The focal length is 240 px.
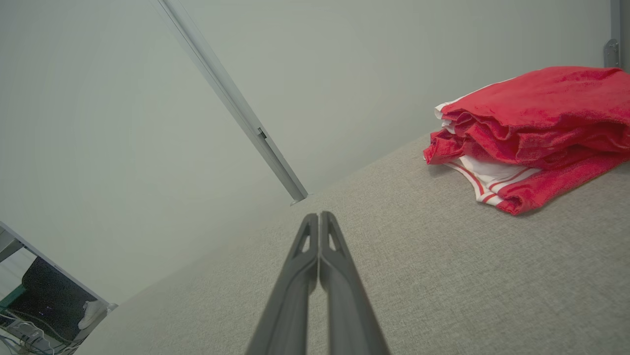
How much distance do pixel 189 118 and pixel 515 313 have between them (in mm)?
812

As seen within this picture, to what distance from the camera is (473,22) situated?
604mm

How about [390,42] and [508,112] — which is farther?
[390,42]

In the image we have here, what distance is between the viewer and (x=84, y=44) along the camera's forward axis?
0.616 m

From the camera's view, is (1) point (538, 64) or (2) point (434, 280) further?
(1) point (538, 64)

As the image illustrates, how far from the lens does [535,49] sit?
628 mm

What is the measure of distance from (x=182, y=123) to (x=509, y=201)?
2.605 ft

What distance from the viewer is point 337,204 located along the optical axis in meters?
0.383

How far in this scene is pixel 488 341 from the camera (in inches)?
5.82

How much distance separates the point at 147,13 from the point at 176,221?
2.035 feet

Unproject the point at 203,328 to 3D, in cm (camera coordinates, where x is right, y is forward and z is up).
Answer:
(-14.0, 30.4, -16.5)

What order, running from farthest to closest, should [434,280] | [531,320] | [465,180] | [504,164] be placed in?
[465,180] > [504,164] > [434,280] > [531,320]

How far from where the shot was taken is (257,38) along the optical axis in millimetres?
619

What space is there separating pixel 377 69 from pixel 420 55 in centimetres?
11.7

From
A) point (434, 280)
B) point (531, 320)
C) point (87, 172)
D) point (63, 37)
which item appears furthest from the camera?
point (87, 172)

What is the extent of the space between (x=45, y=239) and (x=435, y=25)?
149.0 centimetres

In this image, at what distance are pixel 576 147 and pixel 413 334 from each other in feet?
0.715

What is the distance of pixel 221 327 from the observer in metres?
0.285

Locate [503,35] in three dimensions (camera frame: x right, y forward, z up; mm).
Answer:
(502, 617, 427)

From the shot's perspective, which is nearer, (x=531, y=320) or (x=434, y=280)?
(x=531, y=320)

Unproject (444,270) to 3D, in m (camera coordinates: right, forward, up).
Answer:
(0.108, 0.198, -0.060)

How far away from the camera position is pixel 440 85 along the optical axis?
0.673m

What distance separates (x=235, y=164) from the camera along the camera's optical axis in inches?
30.85
